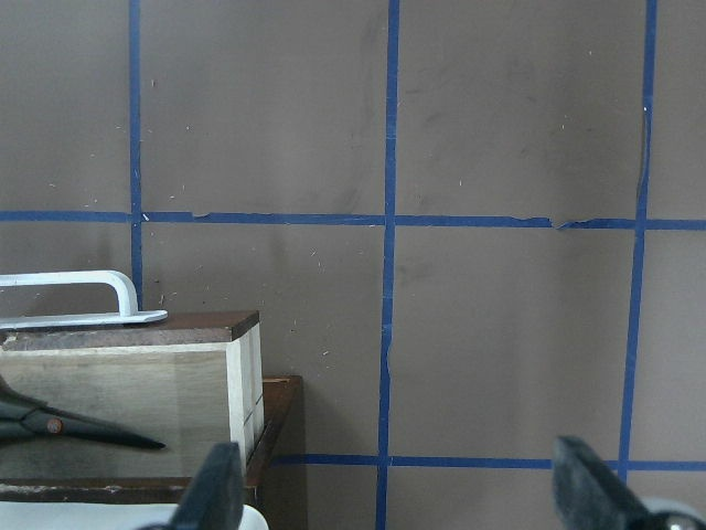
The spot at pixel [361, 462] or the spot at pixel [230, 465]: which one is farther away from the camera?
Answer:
the spot at pixel [361, 462]
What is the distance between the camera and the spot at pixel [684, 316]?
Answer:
49 centimetres
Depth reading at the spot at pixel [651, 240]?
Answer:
49 centimetres
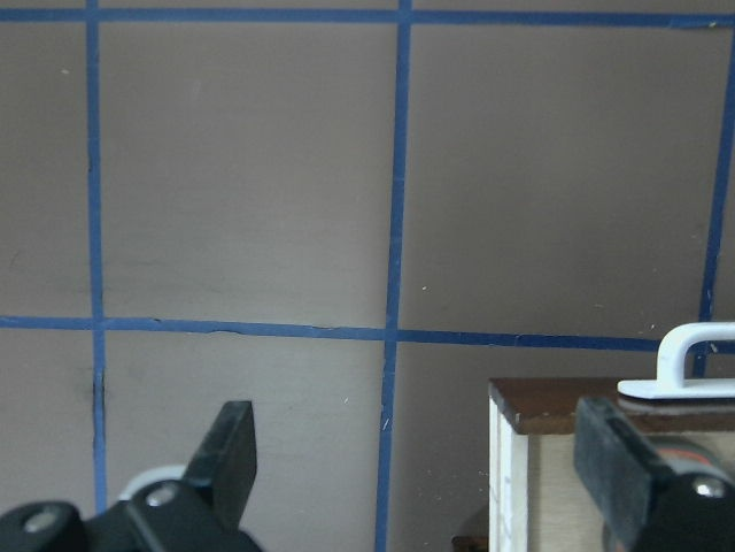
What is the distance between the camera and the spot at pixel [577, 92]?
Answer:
40 centimetres
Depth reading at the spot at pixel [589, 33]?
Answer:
39 centimetres
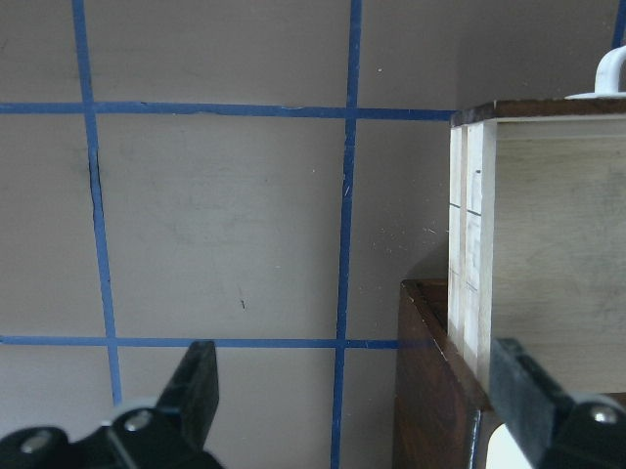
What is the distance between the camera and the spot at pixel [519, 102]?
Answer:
25 centimetres
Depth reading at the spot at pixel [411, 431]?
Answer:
43 centimetres
